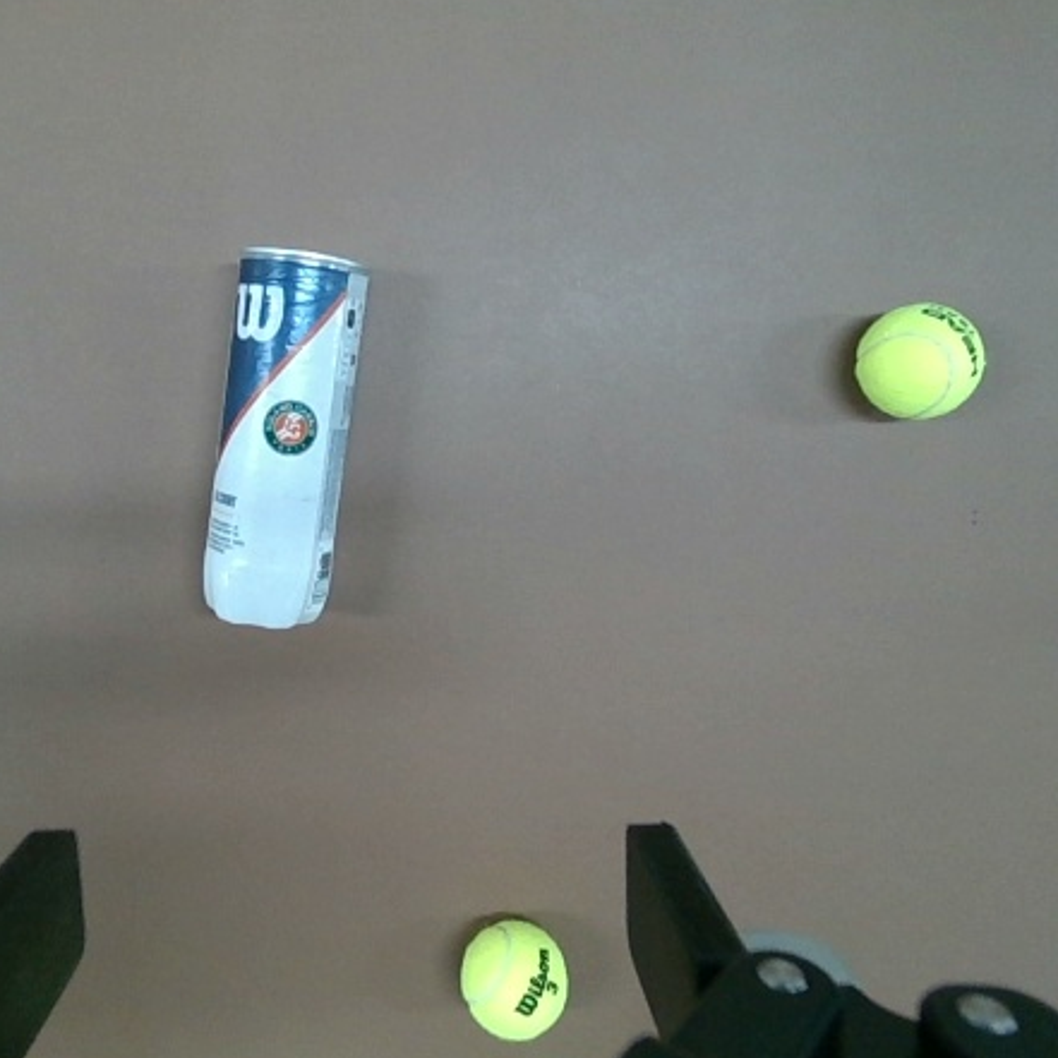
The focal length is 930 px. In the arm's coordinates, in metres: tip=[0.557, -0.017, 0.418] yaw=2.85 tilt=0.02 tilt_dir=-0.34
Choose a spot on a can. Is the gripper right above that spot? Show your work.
Can: pixel (301, 301)
Going straight down, the gripper lands at: (408, 520)
Error right in the image ≈ -0.054 m
Error up in the image ≈ 0.130 m
Image right, in the arm's axes = (cos(yaw), sin(yaw)) = (cos(2.85), sin(2.85)) = (-0.958, 0.287)
Image up, in the arm's axes = (-sin(yaw), cos(yaw)) = (-0.287, -0.958)
Move = error right × image right + error up × image up = -0.054 × (-0.958, 0.287) + 0.130 × (-0.287, -0.958) = (0.014, -0.140) m
Target = tip + move = (0.557, -0.017) + (0.014, -0.140) = (0.571, -0.157) m
Distance to move = √(0.014² + (-0.140)²) = 0.141 m
Lined up (within 0.02 m)? 0.141 ≥ 0.02, so no
